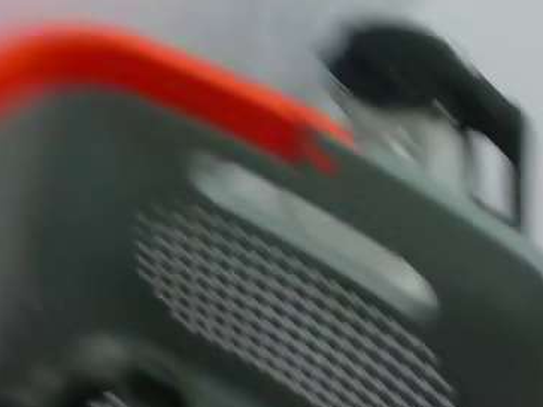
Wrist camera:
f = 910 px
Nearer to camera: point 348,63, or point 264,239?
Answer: point 264,239
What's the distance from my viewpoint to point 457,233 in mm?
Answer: ~336 millimeters
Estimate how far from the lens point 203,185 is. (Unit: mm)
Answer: ~409 millimeters
